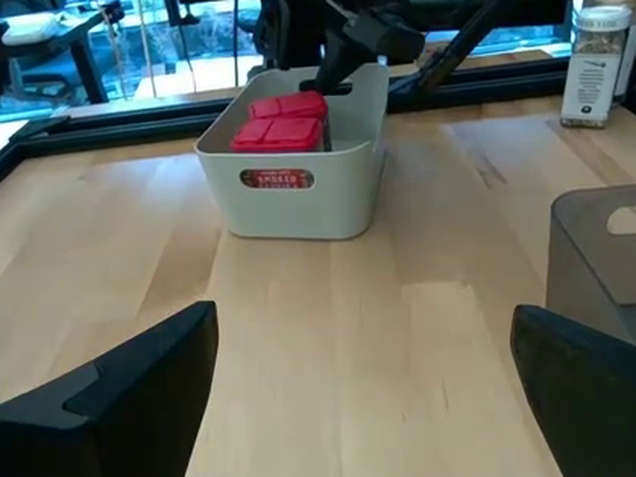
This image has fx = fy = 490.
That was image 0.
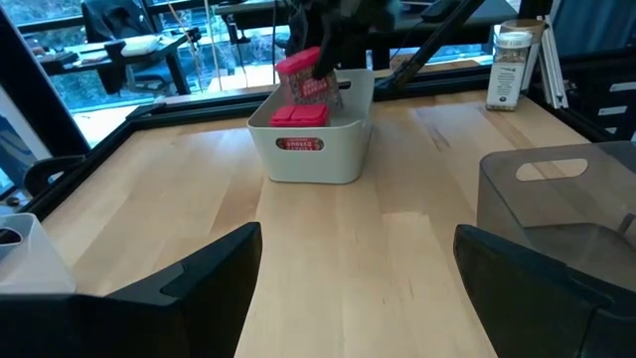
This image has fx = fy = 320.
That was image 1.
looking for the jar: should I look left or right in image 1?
right

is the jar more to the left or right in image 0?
right

